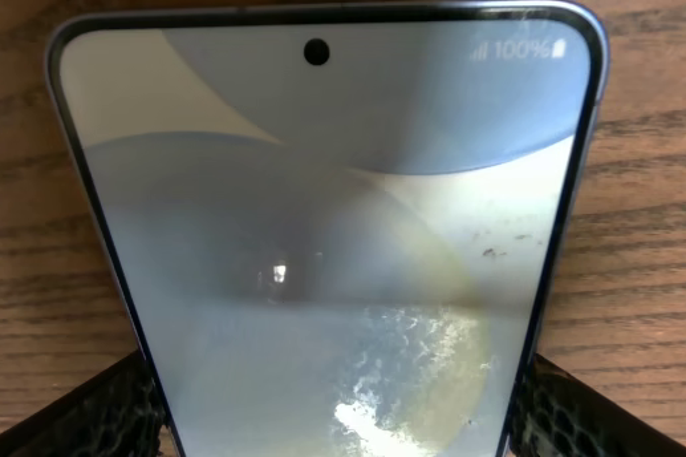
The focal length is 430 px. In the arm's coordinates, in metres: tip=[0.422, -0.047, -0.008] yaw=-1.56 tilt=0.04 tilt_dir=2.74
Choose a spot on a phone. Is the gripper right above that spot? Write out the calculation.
Phone: at (329, 150)
Spot straight below the gripper: (339, 371)
Gap right in the image ≈ -0.001 m
Gap up in the image ≈ 0.053 m
Image right, in the arm's axes = (cos(yaw), sin(yaw)) = (cos(-1.56), sin(-1.56)) = (0.011, -1.000)
Image up, in the arm's axes = (-sin(yaw), cos(yaw)) = (1.000, 0.011)
Move = gap right · image right + gap up · image up = -0.001 · (0.011, -1.000) + 0.053 · (1.000, 0.011) = (0.053, 0.002) m
Goal = tip + move = (0.422, -0.047) + (0.053, 0.002) = (0.475, -0.045) m
Distance to move = √(0.053² + 0.002²) = 0.053 m
Lined up (within 0.02 m)? 0.053 ≥ 0.02, so no
